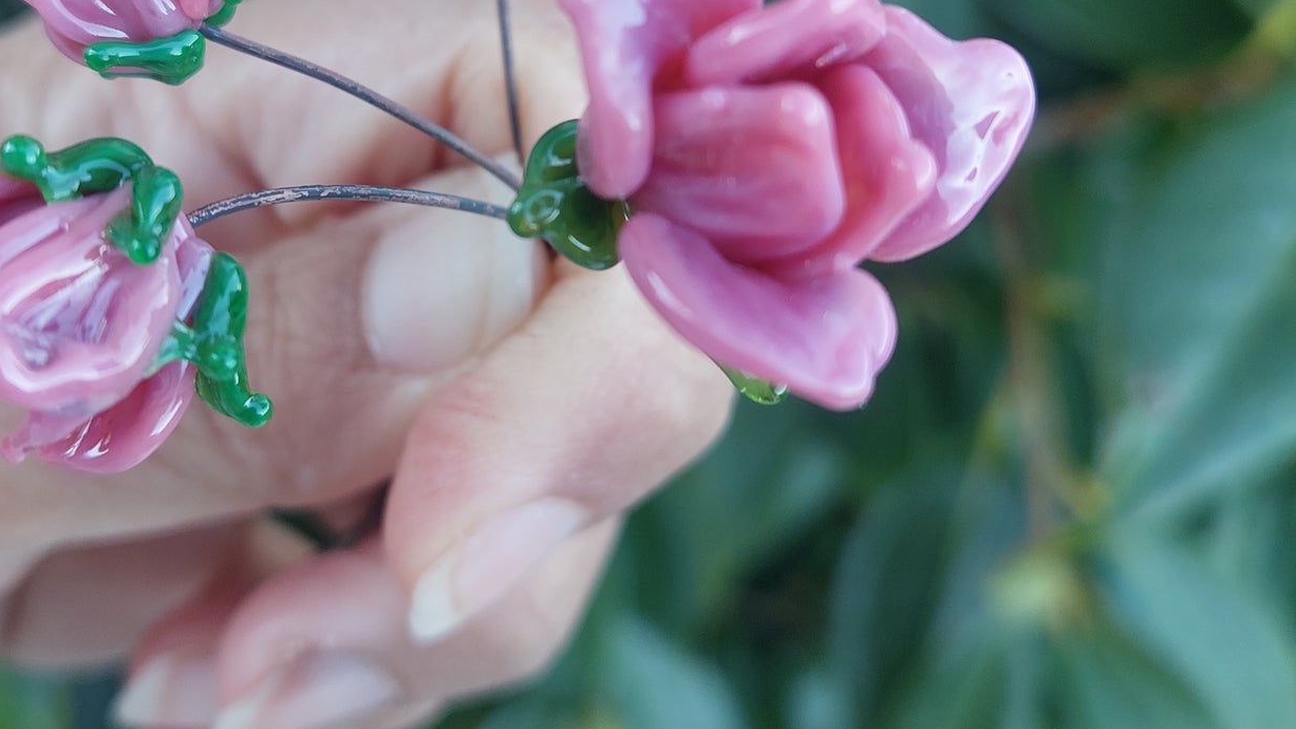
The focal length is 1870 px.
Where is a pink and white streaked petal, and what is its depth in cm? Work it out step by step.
Pixel: (765, 313)
Opposite edges: (619, 248), (881, 365)
Size in pixels = sqrt((881 - 619)^2 + (365 - 248)^2) = 287 px
Real size: about 1.9 cm
Depth = focal length * real size / size in pixels = 1870 * 1.9 / 287 = 12.4 cm
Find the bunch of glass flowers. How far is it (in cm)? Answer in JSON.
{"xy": [650, 17], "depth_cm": 12.5}
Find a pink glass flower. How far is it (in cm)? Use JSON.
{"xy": [778, 148], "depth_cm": 12.3}
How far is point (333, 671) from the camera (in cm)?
21.8
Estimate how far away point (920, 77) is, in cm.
13.0
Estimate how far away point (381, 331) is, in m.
0.175
